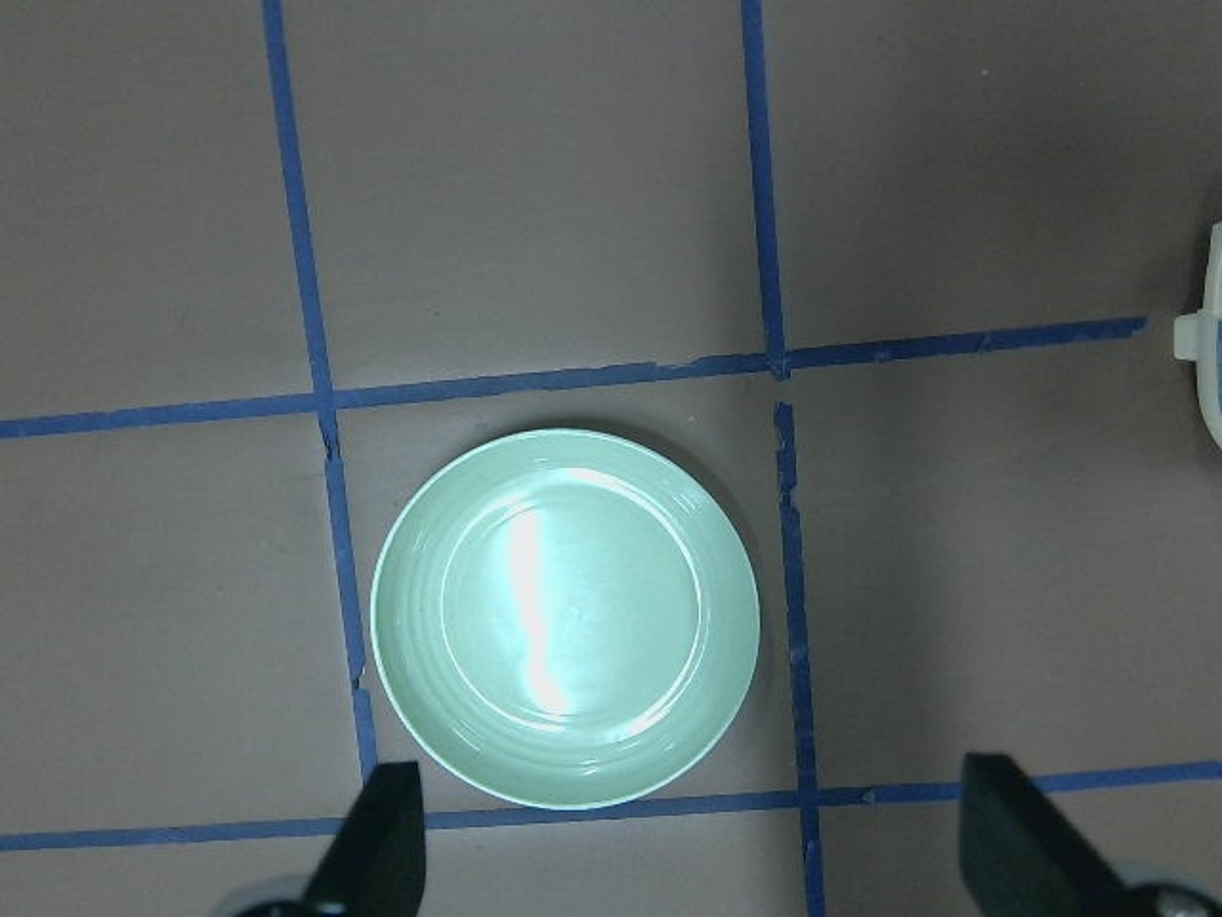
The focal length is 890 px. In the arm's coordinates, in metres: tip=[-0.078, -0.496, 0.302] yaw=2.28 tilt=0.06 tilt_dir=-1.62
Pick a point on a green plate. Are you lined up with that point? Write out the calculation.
Green plate: pixel (568, 616)
Going straight down, the gripper lands at: (668, 525)
Gap right in the picture: about -0.056 m
Gap up in the picture: about -0.050 m
Picture right, in the arm's axes = (cos(yaw), sin(yaw)) = (cos(2.28), sin(2.28)) = (-0.651, 0.759)
Picture up, in the arm's axes = (-sin(yaw), cos(yaw)) = (-0.759, -0.651)
Move = gap right * picture right + gap up * picture up = -0.056 * (-0.651, 0.759) + (-0.050) * (-0.759, -0.651) = (0.074, -0.010) m
Goal = tip + move = (-0.078, -0.496) + (0.074, -0.010) = (-0.004, -0.506) m
Length of the move = sqrt(0.074^2 + (-0.010)^2) = 0.075 m
Lined up (within 0.02 m)? 0.075 >= 0.02, so no
